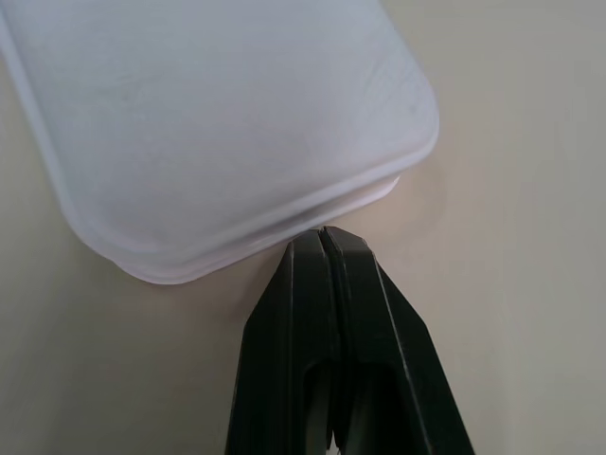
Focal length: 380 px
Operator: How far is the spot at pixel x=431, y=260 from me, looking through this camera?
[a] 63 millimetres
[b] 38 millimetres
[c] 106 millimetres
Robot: c
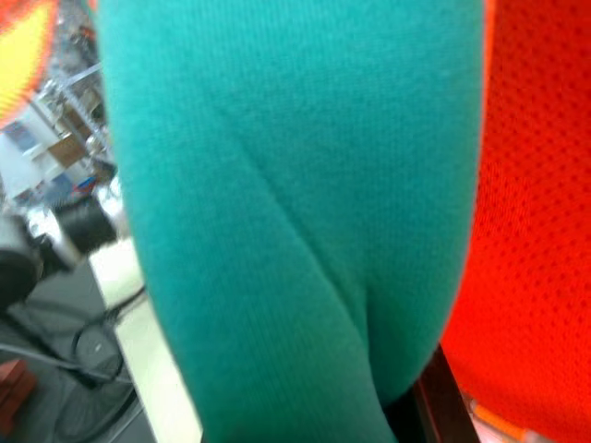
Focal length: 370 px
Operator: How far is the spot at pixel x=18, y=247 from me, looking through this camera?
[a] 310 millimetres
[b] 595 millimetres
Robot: a
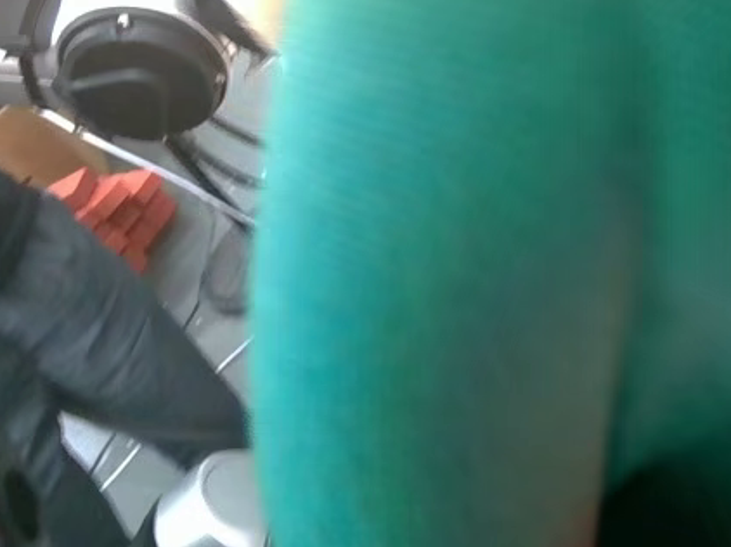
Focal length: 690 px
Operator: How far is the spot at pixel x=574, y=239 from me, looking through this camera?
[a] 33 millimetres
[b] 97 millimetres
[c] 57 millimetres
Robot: c
